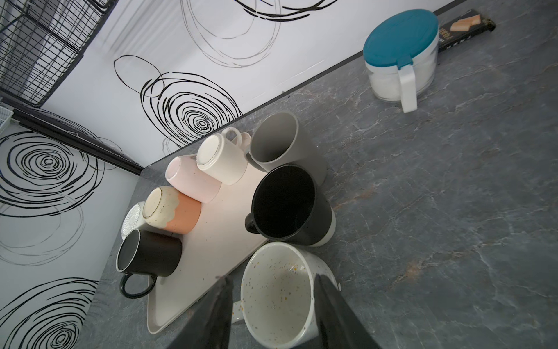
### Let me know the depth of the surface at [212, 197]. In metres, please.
In camera coordinates, the surface at [212, 197] has a depth of 0.464m.

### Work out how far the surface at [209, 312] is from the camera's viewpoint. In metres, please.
Relative to the camera, the surface at [209, 312] sits at a depth of 0.068m.

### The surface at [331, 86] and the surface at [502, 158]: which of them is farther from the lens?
Between the surface at [331, 86] and the surface at [502, 158], the object deeper in the scene is the surface at [331, 86].

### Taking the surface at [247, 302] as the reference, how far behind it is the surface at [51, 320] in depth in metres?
The surface at [51, 320] is farther from the camera than the surface at [247, 302] by 0.353m.

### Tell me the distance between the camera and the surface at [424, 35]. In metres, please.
From the viewpoint of this photo, the surface at [424, 35] is 0.237m away.

